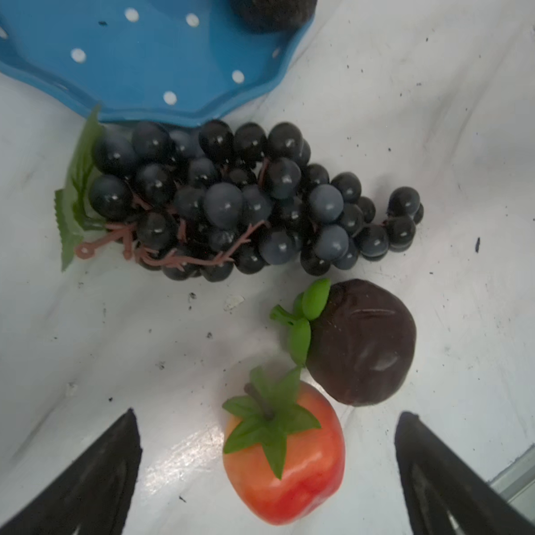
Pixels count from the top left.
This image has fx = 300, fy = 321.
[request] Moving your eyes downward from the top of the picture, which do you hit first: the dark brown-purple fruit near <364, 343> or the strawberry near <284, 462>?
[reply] The dark brown-purple fruit.
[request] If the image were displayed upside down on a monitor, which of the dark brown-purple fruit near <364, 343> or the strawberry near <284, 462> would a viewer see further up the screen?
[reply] The strawberry.
